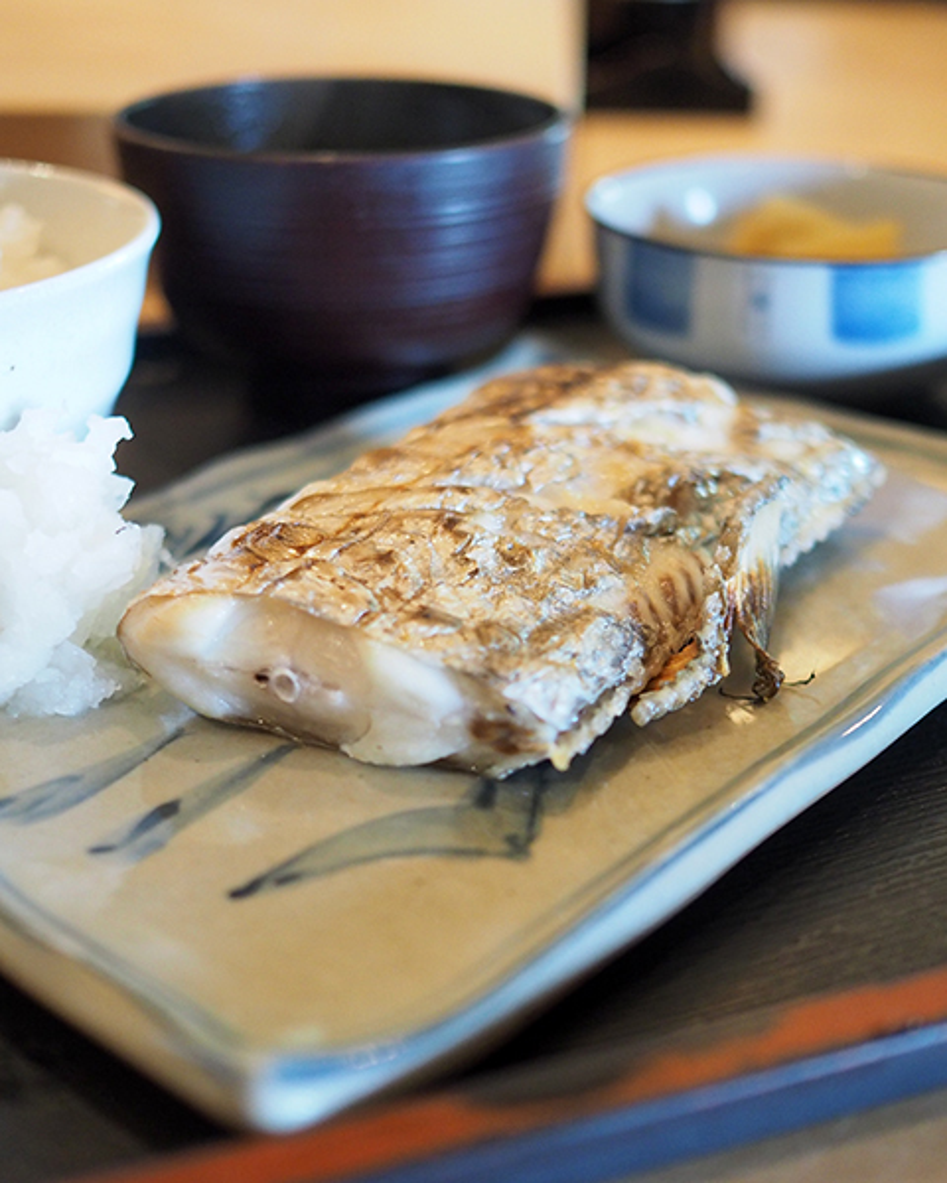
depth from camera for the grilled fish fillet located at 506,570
It's roughly 12.5in from the lens.
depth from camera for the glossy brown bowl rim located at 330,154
It's roughly 17.2in from the lens.
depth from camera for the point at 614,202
It's roughly 18.6in from the lens.
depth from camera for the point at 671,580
It's roughly 12.9in from the lens.
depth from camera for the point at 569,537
It's roughly 12.9in from the lens.
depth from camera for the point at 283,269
It's roughly 16.4in from the lens.
